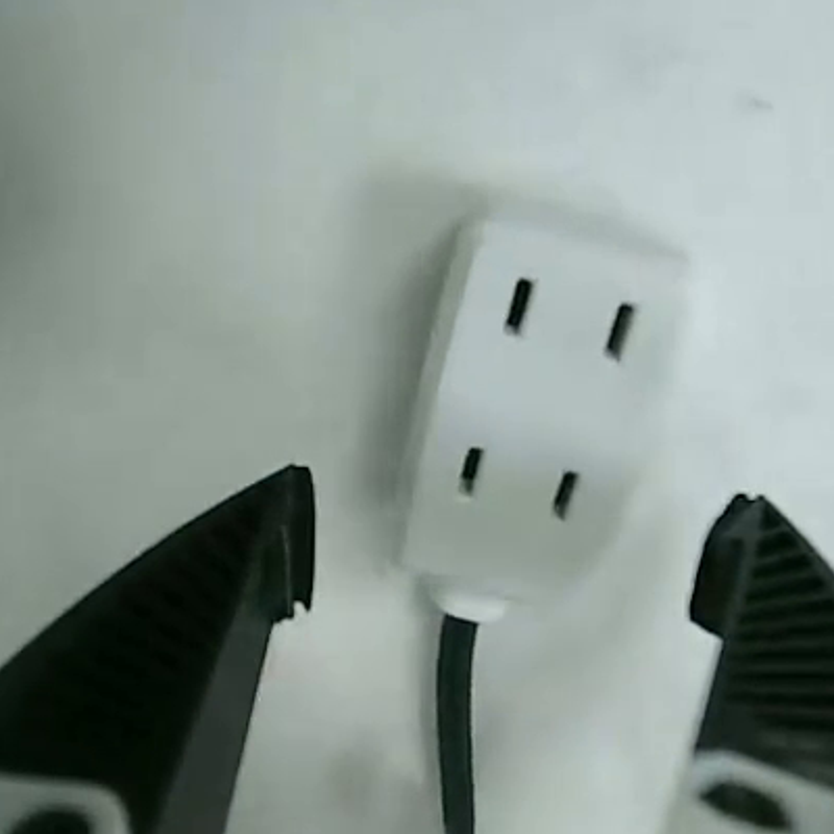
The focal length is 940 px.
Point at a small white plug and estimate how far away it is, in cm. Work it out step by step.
Location: (505, 549)
Edge pixels: (485, 619), (582, 231)
Size in the image = √((582 - 485)² + (619 - 231)²) = 400 px
Real size ≈ 6.6 cm
Distance = focal length × real size / size in the image = 940 × 6.6 / 400 = 15.5 cm
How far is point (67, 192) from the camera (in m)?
0.161
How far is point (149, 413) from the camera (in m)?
0.169
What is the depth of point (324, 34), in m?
0.145
